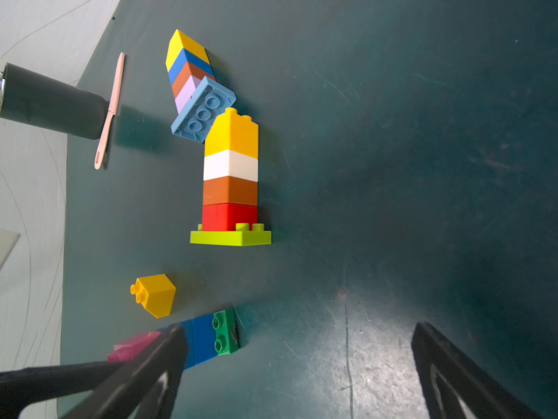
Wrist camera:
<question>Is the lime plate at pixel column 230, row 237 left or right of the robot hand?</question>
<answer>left</answer>
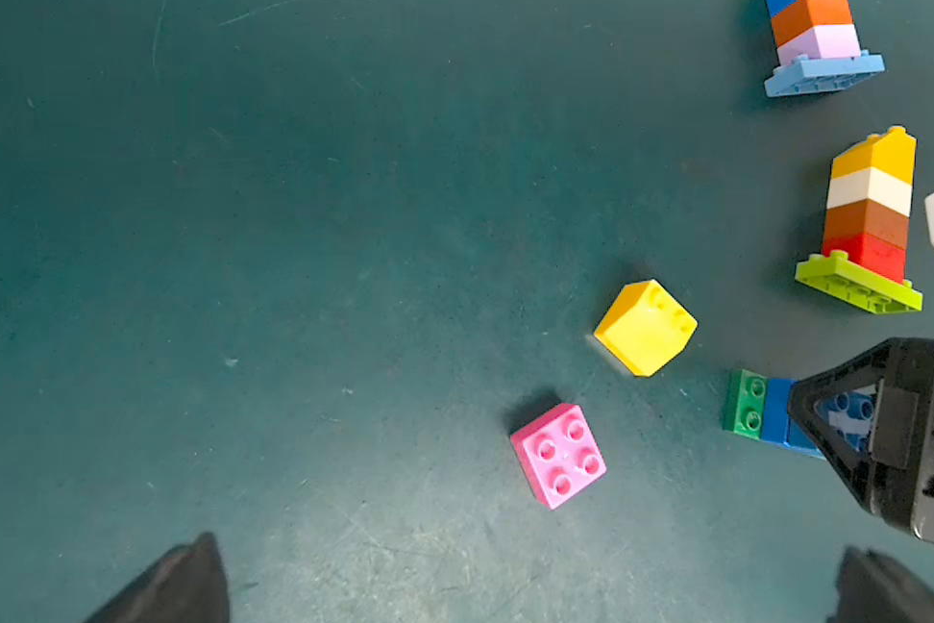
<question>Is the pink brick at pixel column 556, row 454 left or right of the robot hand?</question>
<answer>right</answer>
